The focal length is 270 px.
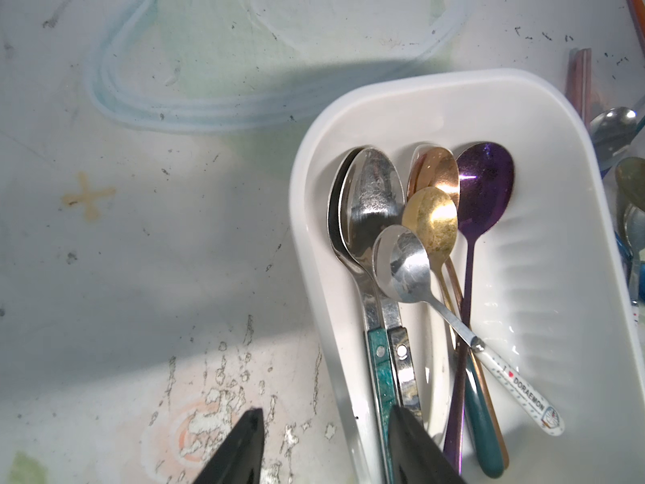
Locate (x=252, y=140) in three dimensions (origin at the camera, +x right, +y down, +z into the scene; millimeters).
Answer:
(-42, -56, 166)

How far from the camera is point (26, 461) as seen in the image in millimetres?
129

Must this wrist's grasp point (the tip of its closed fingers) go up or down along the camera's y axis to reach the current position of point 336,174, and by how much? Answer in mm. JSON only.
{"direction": "up", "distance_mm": 89}

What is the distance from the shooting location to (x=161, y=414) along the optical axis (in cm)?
14.3

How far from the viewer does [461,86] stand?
0.127 meters

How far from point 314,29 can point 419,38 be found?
7.7 centimetres

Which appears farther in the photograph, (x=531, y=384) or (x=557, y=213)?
(x=531, y=384)

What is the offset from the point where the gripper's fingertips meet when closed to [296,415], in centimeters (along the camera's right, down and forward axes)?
(-1.7, 4.2, 6.5)

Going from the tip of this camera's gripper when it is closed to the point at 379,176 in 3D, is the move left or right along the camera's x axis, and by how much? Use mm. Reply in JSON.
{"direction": "right", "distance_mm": 29}

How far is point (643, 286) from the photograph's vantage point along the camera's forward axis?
22.2 centimetres

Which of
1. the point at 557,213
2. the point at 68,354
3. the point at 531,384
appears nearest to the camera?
the point at 68,354

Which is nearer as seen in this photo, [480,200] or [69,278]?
[69,278]

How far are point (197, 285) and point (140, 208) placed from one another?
49 mm

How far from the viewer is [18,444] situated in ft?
0.424

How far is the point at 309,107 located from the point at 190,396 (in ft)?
0.570

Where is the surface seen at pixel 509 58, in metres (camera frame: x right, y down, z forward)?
(0.148, -0.135, 0.218)

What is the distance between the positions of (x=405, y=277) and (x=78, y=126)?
0.614 feet

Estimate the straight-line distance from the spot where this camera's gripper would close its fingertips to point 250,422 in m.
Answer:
0.026

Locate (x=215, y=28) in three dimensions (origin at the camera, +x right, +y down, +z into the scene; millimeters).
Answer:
(-63, -117, 167)

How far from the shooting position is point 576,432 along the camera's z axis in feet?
0.525

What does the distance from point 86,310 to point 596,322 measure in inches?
10.82

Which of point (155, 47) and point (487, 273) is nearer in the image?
point (155, 47)

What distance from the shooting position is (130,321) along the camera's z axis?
144 mm

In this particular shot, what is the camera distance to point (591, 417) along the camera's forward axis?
0.500 ft

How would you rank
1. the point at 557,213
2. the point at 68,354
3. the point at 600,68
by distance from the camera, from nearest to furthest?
the point at 68,354, the point at 557,213, the point at 600,68

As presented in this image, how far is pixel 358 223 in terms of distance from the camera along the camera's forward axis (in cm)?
14.7

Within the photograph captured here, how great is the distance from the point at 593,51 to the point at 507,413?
0.295 m
